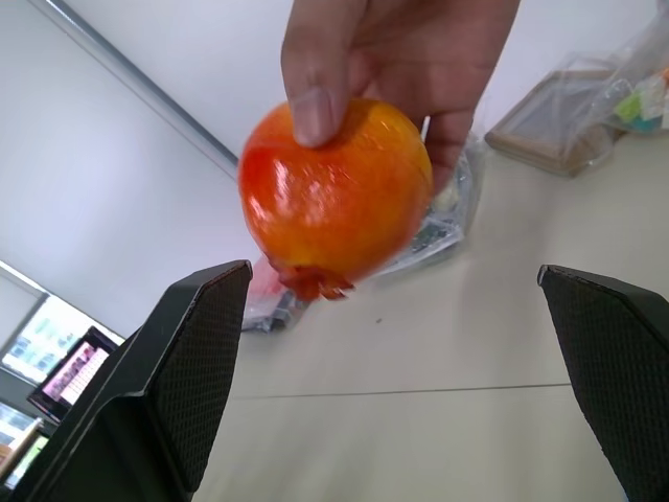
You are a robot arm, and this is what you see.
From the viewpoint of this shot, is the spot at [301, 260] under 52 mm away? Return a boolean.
false
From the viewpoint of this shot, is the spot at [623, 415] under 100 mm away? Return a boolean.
true
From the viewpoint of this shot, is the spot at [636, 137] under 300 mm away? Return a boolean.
false
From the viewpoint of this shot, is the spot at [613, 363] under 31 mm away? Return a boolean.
false
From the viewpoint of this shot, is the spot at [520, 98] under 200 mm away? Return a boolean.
false
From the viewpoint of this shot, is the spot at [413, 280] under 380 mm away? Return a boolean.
false
